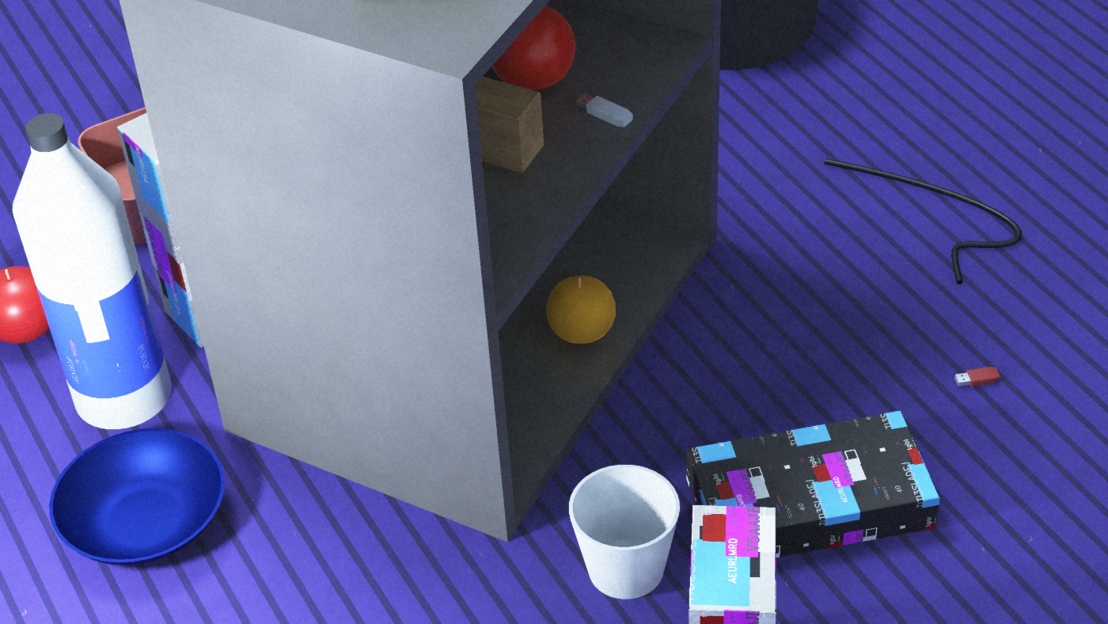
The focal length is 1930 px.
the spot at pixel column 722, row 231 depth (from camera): 1.87 metres
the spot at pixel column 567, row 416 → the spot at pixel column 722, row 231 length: 0.29 metres
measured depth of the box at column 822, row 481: 1.59 metres
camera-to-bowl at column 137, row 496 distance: 1.66 metres
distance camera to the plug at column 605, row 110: 1.60 metres
